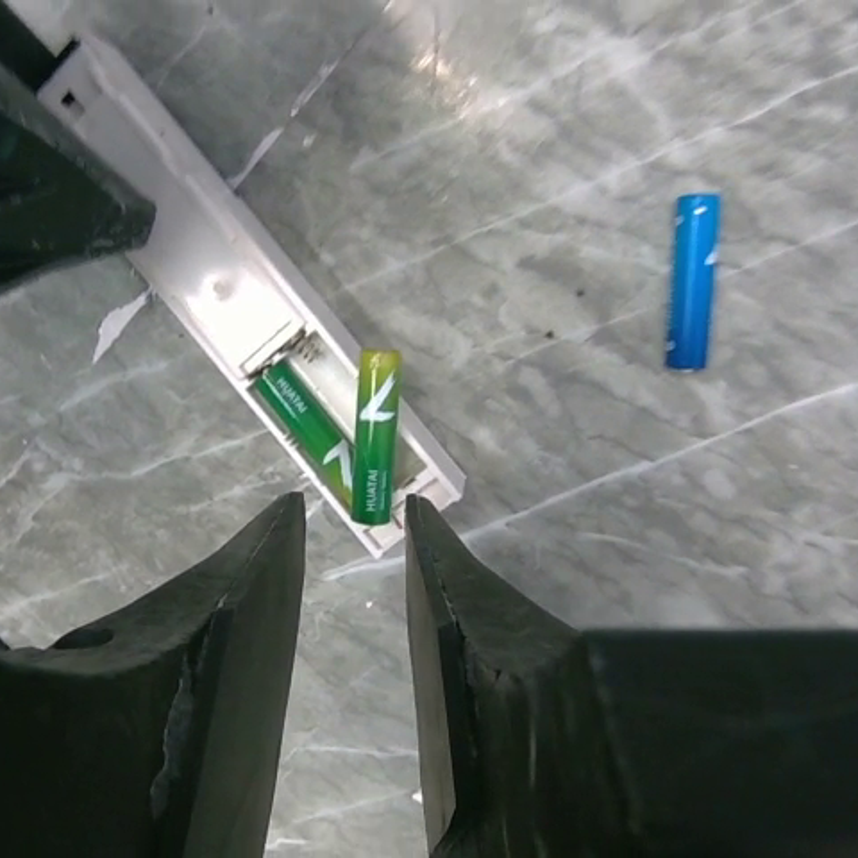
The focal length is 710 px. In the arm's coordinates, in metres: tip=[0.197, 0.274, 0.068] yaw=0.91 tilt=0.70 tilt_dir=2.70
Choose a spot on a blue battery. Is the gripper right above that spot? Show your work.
Blue battery: pixel (698, 210)
Spot straight below the gripper: (371, 483)
Gap right in the image: about 0.074 m
Gap up in the image: about 0.065 m
Image right, in the arm's axes = (cos(yaw), sin(yaw)) = (cos(0.91), sin(0.91)) = (0.614, 0.790)
Image up, in the arm's axes = (-sin(yaw), cos(yaw)) = (-0.790, 0.614)
Move = gap right * image right + gap up * image up = 0.074 * (0.614, 0.790) + 0.065 * (-0.790, 0.614) = (-0.006, 0.098) m
Goal = tip + move = (0.197, 0.274) + (-0.006, 0.098) = (0.191, 0.372) m
Length of the move = sqrt((-0.006)^2 + 0.098^2) = 0.098 m
Lined up (within 0.02 m)? 0.098 >= 0.02, so no
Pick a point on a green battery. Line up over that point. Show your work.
Green battery: pixel (381, 367)
Spot straight below the gripper: (371, 483)
Gap right in the image: about 0.002 m
Gap up in the image: about 0.028 m
Image right, in the arm's axes = (cos(yaw), sin(yaw)) = (cos(0.91), sin(0.91)) = (0.614, 0.790)
Image up, in the arm's axes = (-sin(yaw), cos(yaw)) = (-0.790, 0.614)
Move = gap right * image right + gap up * image up = 0.002 * (0.614, 0.790) + 0.028 * (-0.790, 0.614) = (-0.021, 0.019) m
Goal = tip + move = (0.197, 0.274) + (-0.021, 0.019) = (0.176, 0.293) m
Length of the move = sqrt((-0.021)^2 + 0.019^2) = 0.028 m
Lined up before moving (within 0.02 m)? 0.028 >= 0.02, so no
